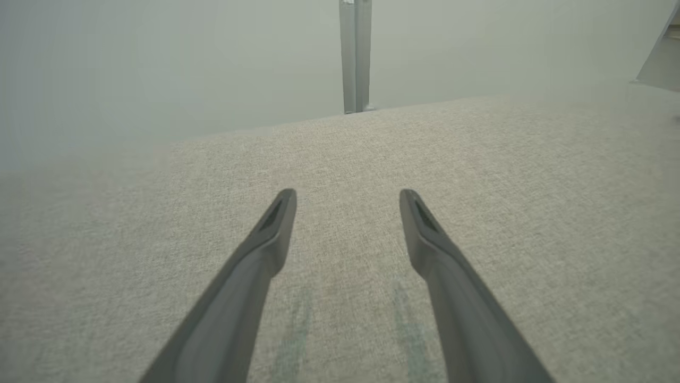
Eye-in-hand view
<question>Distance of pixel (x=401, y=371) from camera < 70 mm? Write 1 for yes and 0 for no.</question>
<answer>0</answer>
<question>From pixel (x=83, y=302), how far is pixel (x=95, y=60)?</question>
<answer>536 mm</answer>
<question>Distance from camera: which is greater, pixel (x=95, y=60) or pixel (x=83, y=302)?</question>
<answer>pixel (x=95, y=60)</answer>
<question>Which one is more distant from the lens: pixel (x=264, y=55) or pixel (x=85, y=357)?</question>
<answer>pixel (x=264, y=55)</answer>
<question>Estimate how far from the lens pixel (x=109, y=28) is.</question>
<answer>436 mm</answer>
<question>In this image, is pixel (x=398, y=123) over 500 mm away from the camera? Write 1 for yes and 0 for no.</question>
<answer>0</answer>
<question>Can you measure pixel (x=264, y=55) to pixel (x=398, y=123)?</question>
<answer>372 mm</answer>
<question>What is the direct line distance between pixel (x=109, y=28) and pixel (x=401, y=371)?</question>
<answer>648 mm</answer>
